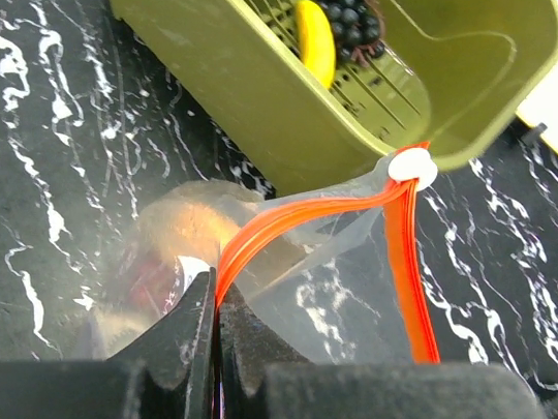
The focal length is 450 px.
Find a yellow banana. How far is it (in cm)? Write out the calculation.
Location: (313, 27)
Edges: (300, 45), (332, 40)
Span in pixels = sqrt((332 - 300)^2 + (45 - 40)^2) = 32 px
Real span ≈ 3.2 cm
Distance = focal length * real span / span in pixels = 450 * 3.2 / 32 = 45.0 cm
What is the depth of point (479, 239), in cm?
50.3
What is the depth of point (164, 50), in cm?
39.5
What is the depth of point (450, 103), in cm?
46.8
